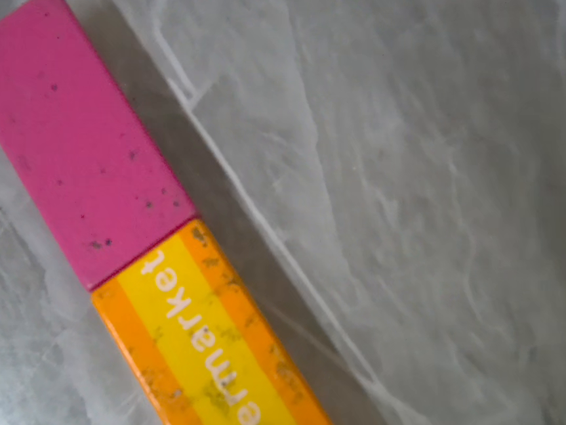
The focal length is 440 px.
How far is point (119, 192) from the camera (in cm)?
9.2
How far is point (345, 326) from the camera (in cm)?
10.3
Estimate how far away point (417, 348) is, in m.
0.102
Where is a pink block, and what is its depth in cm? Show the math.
Pixel: (104, 188)
Opposite edges: (17, 172), (127, 102)
Size in the image = √((127 - 17)² + (172 - 102)²) = 130 px
Real size ≈ 2.7 cm
Depth = focal length × real size / size in the image = 440 × 2.7 / 130 = 9.1 cm
